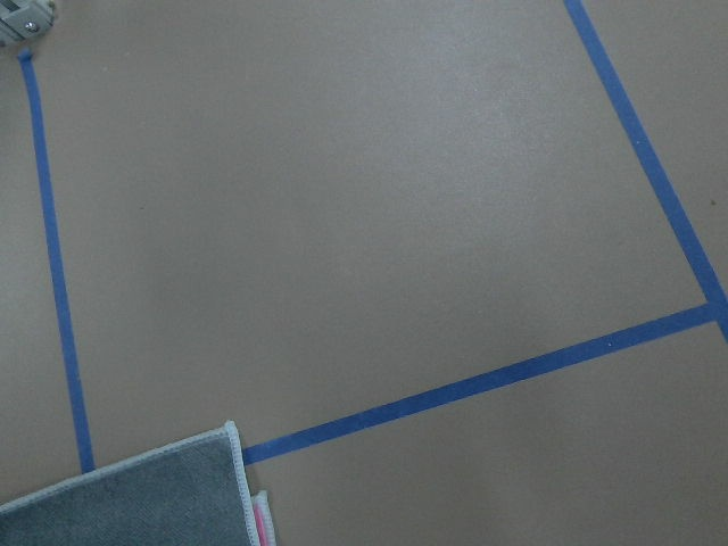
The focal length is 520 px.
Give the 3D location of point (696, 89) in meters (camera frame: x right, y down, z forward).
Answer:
(0.203, -0.111, 0.319)

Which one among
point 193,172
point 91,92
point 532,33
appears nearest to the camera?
point 532,33

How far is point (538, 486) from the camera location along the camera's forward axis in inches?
11.42

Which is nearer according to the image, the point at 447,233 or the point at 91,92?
the point at 447,233

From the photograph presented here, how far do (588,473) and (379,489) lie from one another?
0.12 metres

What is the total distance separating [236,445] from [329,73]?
10.23 inches

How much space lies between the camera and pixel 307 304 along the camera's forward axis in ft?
1.11

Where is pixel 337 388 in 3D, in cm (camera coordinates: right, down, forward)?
(-1.7, 7.3, 32.4)

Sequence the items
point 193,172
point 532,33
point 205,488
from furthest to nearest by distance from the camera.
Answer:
point 193,172, point 532,33, point 205,488

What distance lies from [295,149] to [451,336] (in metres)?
0.17

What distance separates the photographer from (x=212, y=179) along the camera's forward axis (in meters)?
0.38

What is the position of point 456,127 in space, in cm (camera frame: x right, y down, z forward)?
(6.1, -9.4, 34.5)

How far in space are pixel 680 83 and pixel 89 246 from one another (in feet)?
1.35

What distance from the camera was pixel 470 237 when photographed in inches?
12.89

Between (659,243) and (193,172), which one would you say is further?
(193,172)

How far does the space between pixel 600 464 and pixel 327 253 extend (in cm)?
20.2

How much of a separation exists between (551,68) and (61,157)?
364 mm

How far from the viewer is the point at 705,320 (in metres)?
0.29

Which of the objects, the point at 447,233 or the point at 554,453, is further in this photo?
the point at 447,233

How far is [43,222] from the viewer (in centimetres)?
39.6

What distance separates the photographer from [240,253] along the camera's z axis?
0.36 meters

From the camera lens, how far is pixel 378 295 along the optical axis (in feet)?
1.09

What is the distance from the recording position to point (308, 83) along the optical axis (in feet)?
1.23
